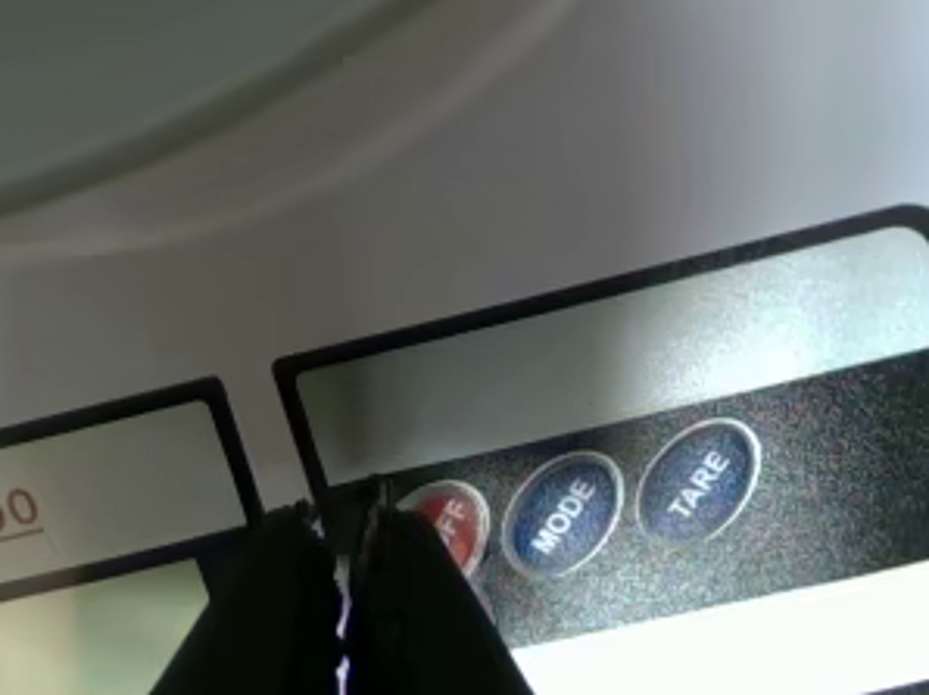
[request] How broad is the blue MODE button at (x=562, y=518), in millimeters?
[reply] about 15 mm
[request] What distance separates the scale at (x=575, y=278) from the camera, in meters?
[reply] about 0.101 m
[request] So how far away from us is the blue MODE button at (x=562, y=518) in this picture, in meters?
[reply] about 0.107 m
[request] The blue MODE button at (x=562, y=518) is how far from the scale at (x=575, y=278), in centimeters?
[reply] about 2.6 cm
